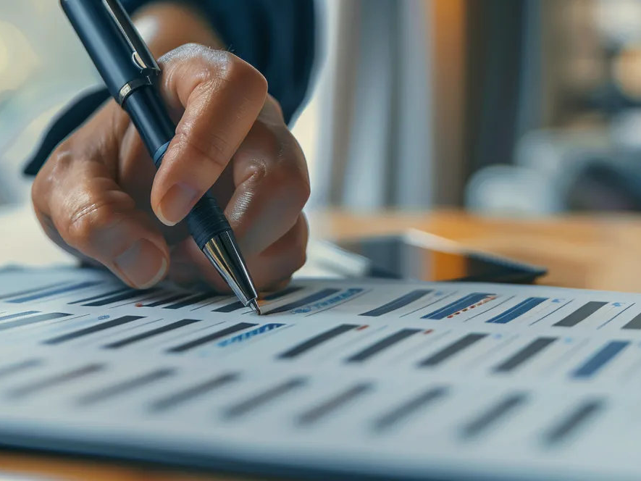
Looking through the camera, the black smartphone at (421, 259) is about 593 mm away.
